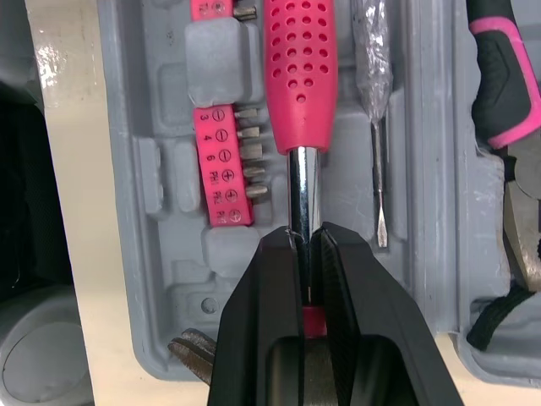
### what depth is the small screwdriver at <377, 168> at
I need it in cm. No need to be exact.
about 12 cm

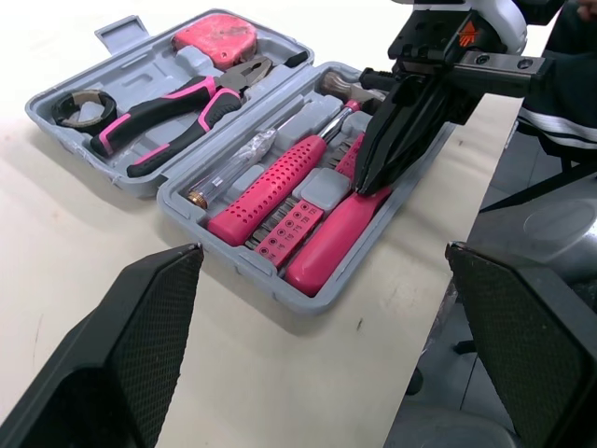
### what depth is point <378, 316> at
I need it in cm. No need to be exact.
about 20 cm

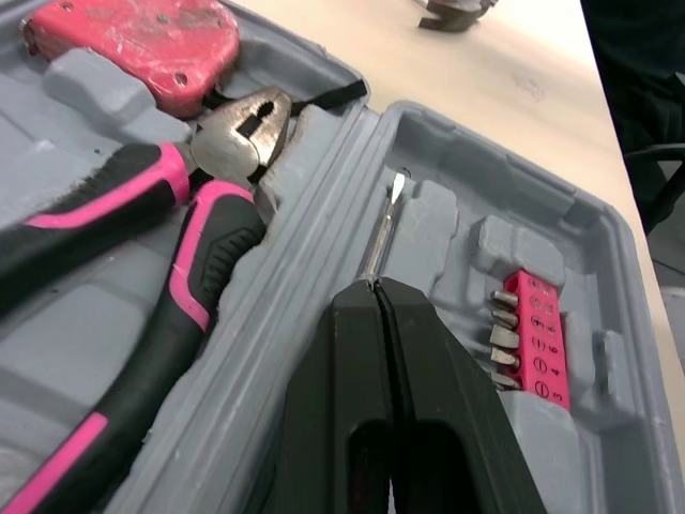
### what depth is point <44, 85> at
I need it in cm. No need to be exact.
about 14 cm

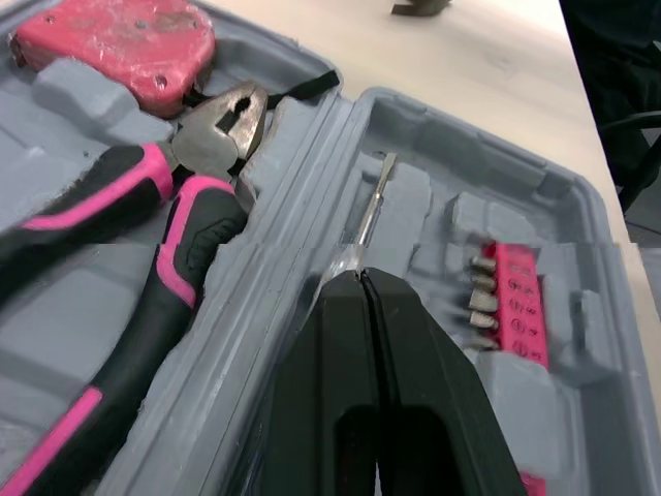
### what depth is point <182, 144> at
I need it in cm. No need to be exact.
about 14 cm

